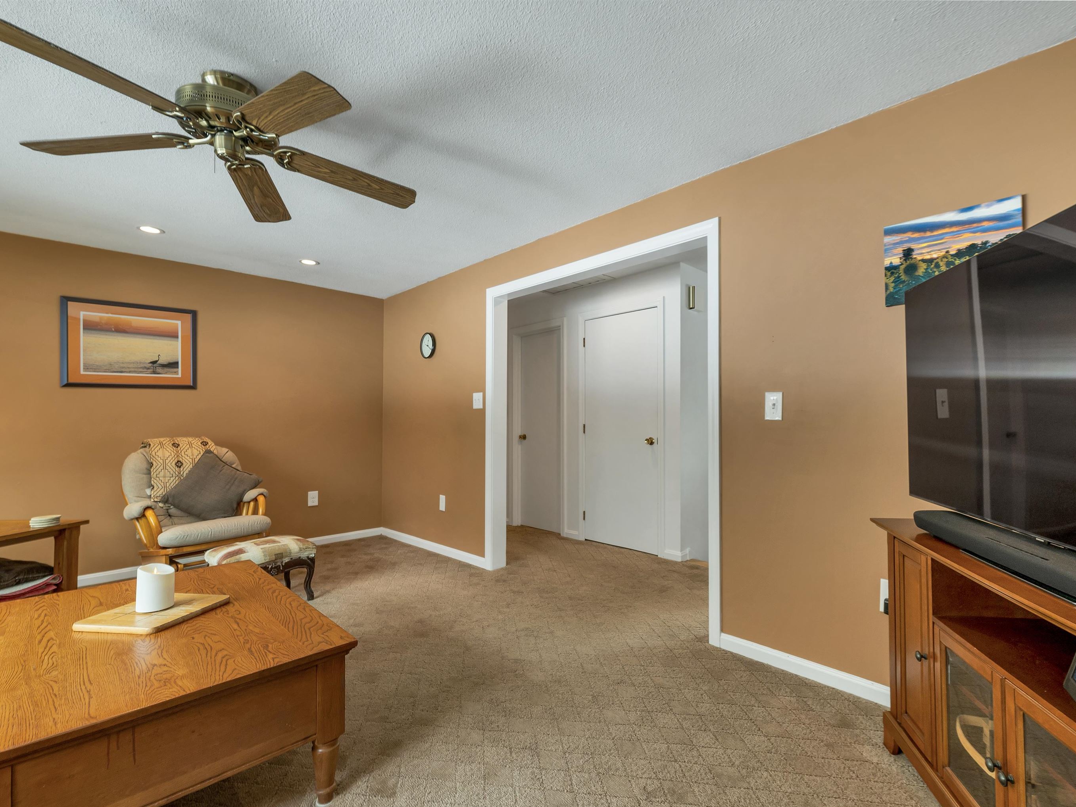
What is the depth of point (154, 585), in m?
1.57
